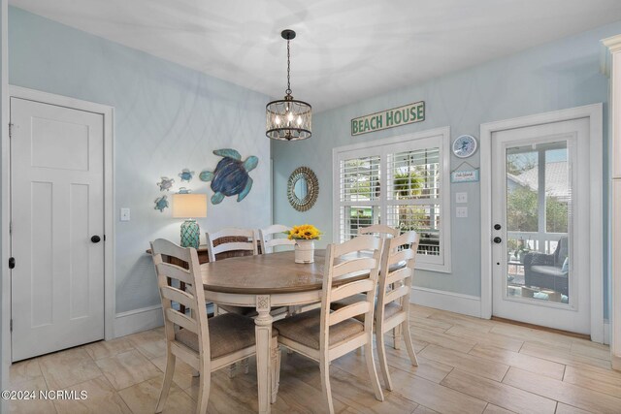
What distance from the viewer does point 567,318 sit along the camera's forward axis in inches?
112

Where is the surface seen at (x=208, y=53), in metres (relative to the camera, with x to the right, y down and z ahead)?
(-1.01, -1.52, 3.08)

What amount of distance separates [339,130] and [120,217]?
3044 millimetres

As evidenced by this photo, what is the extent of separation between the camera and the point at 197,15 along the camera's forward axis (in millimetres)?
2463

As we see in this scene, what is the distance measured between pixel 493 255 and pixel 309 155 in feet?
9.61

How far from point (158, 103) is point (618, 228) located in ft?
13.2

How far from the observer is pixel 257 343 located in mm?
1622

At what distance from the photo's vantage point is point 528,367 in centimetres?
224

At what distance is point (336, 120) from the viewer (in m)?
4.64

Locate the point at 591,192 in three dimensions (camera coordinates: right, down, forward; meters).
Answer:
(2.43, -0.13, 2.69)

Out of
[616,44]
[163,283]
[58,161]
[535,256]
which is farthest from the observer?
[535,256]

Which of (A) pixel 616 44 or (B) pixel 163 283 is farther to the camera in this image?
(A) pixel 616 44

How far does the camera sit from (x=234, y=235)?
2.79m

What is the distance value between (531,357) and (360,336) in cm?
157

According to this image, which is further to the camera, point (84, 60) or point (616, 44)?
point (84, 60)

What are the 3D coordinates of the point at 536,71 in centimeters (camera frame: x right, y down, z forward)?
(216, -130, 297)

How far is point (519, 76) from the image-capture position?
121 inches

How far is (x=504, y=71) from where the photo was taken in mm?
3168

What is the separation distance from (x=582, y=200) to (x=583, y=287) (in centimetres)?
78

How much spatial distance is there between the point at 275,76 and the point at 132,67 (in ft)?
4.72

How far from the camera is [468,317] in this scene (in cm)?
330

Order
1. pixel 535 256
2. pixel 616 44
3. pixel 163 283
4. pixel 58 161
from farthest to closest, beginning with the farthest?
pixel 535 256, pixel 58 161, pixel 616 44, pixel 163 283

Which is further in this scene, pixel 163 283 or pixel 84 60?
pixel 84 60
